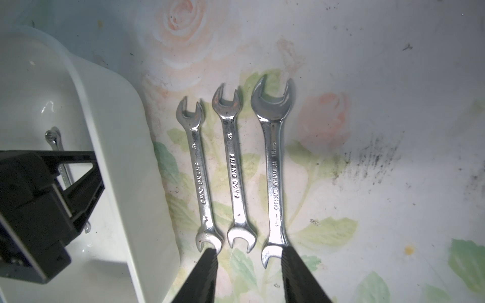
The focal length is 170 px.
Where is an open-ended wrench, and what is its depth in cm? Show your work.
Position in the image: (191, 120)
Endpoints: (189, 112), (210, 243)
Size in the image = sqrt((210 - 189)^2 + (243 - 112)^2) = 133 px
Actual size: about 13.0 cm
Depth = focal length * actual size / size in the image = 170 * 13.0 / 133 = 16.6 cm
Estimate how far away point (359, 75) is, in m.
0.135
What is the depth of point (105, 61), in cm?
17.6
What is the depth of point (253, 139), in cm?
15.9
